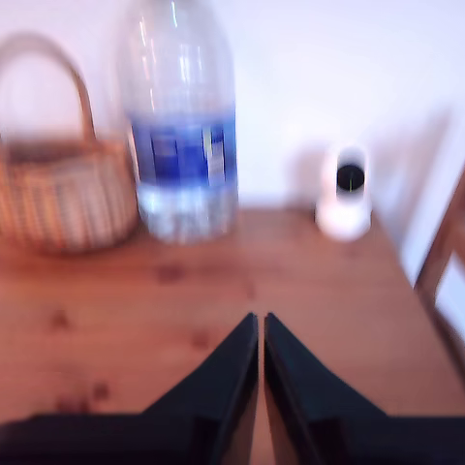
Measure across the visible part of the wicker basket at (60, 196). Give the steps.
Real span ≈ 33.9 cm
Edge pixels: (20, 34), (76, 251)
Span in pixels = sqrt((76 - 20)^2 + (251 - 34)^2) = 224 px
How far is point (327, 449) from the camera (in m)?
0.06
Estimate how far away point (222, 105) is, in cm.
61.4
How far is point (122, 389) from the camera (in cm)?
41.3
